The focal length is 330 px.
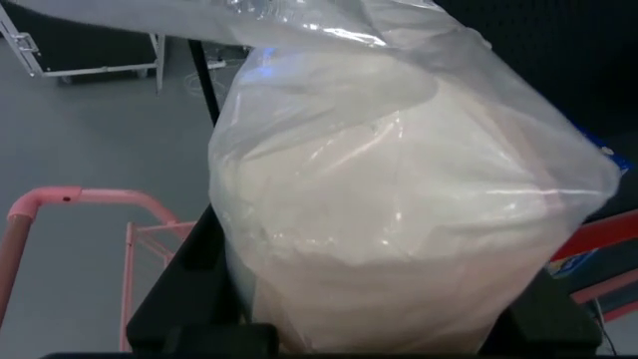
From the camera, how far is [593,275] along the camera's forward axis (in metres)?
0.867

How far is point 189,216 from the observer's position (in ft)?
5.254

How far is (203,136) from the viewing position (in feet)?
6.406
